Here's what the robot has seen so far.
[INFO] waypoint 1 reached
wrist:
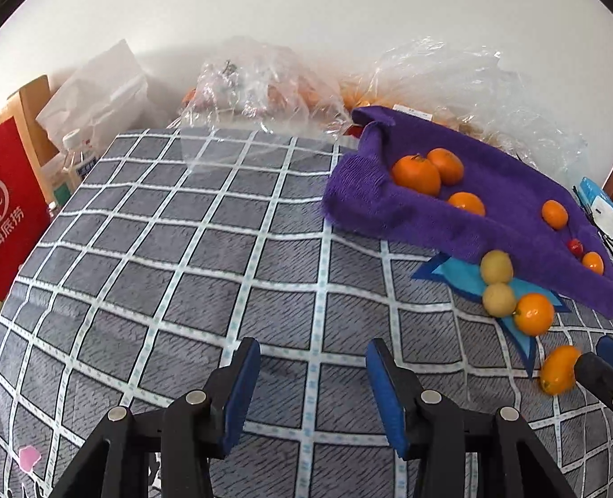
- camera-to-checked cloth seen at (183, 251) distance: 0.163 metres.
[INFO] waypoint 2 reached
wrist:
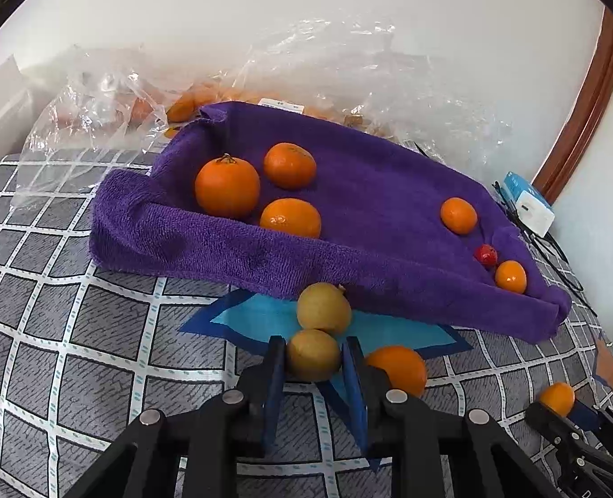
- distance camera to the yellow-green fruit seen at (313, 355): 0.107 metres.
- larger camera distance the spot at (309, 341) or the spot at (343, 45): The spot at (343, 45).
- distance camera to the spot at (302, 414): 0.105 metres.
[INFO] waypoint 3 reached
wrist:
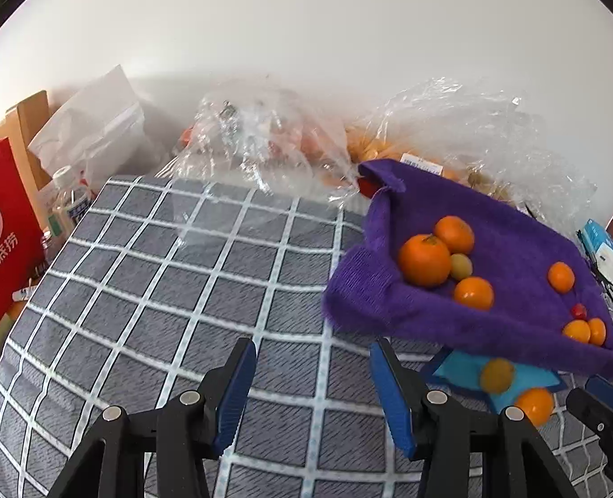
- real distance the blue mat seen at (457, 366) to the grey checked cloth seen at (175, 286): 0.206 metres.
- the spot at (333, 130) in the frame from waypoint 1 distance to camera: 0.245 metres.
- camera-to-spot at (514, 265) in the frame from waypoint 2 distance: 0.195 metres.
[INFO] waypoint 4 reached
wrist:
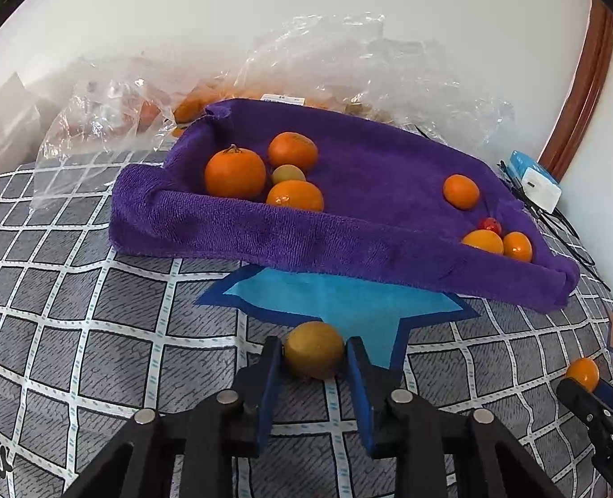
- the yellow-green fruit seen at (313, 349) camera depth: 0.107 metres.
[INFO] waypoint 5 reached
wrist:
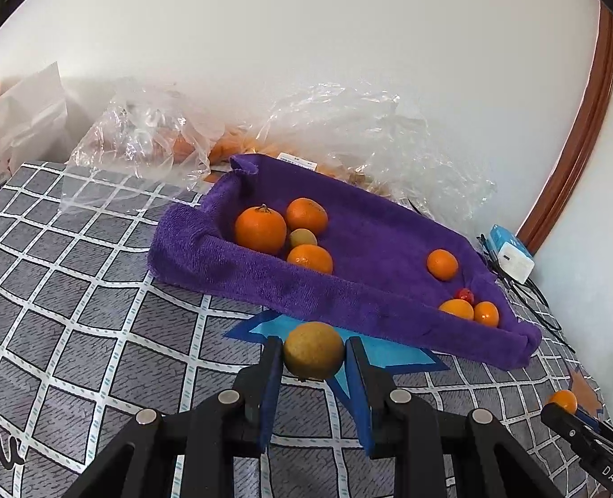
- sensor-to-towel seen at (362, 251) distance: 0.288 metres.
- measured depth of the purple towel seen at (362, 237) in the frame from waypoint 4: 0.145 metres.
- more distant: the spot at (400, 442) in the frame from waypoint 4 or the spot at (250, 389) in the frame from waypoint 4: The spot at (250, 389) in the frame from waypoint 4.
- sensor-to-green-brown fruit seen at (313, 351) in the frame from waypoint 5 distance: 0.106 metres.
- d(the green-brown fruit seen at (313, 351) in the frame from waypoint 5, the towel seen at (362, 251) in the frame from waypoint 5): 0.194 metres.
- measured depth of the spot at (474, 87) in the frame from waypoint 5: 0.399 metres.
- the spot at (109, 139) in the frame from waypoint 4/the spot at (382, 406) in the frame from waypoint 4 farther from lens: The spot at (109, 139) in the frame from waypoint 4.
